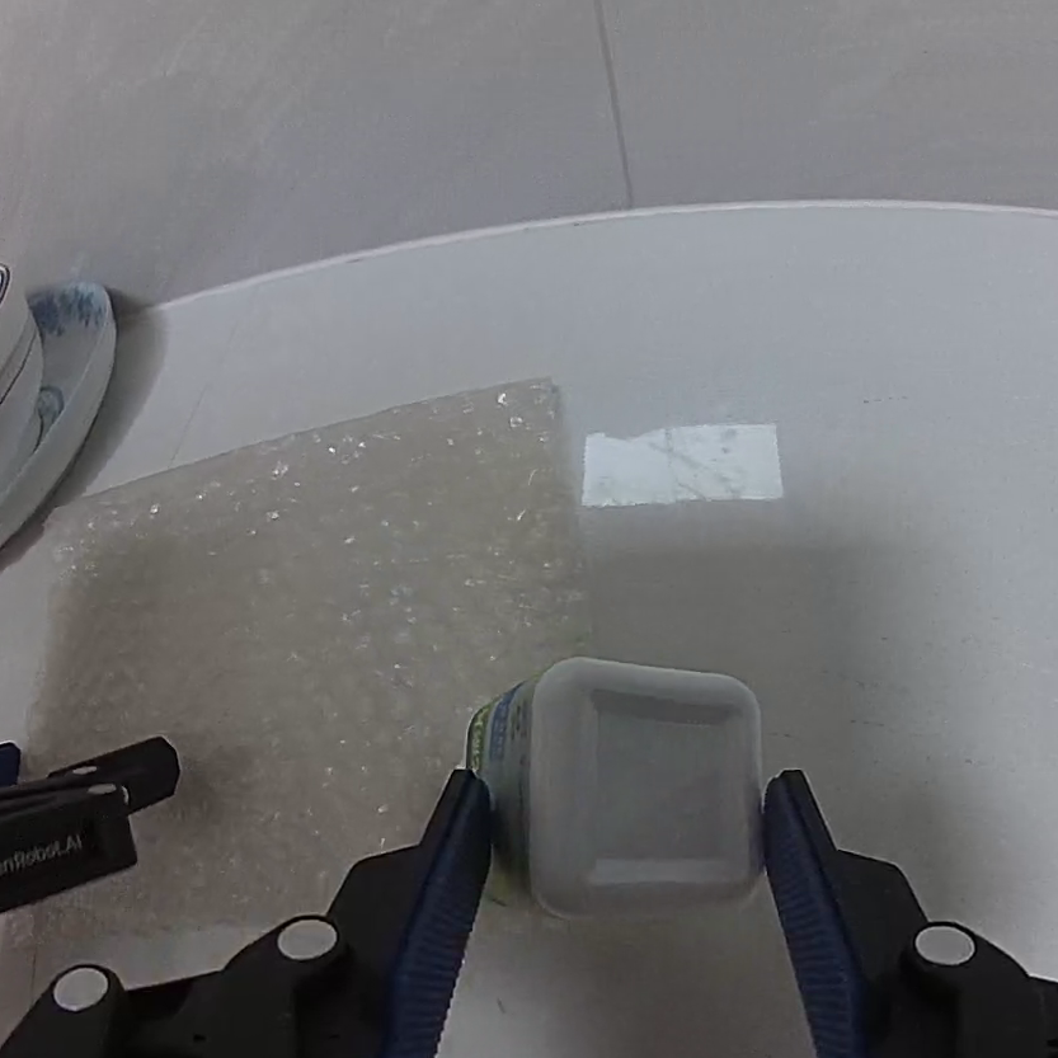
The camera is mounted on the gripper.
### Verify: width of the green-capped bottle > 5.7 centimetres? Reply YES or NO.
The camera can't see the green-capped bottle from here.

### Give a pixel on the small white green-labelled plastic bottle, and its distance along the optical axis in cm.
<642, 790>, 10 centimetres

